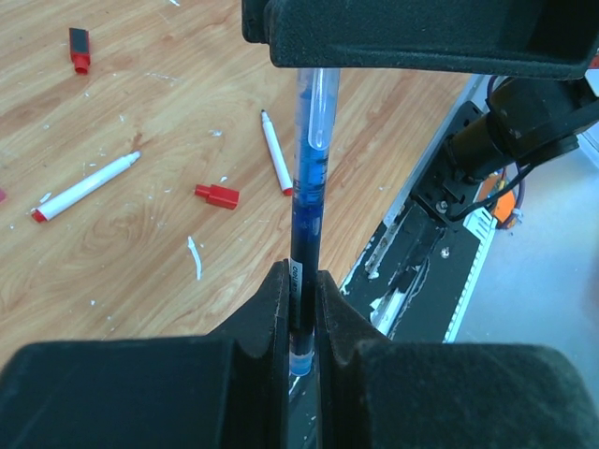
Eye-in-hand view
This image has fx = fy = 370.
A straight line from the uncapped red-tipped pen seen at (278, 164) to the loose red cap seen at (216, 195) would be 6.7 cm long.
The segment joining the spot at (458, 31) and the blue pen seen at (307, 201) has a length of 5.7 cm.
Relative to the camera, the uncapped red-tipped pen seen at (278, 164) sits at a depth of 32.5 cm.
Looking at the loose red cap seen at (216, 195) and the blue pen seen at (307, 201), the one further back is the loose red cap.
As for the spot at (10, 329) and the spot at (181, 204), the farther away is the spot at (181, 204).
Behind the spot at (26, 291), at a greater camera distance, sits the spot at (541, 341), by 19.0 cm.
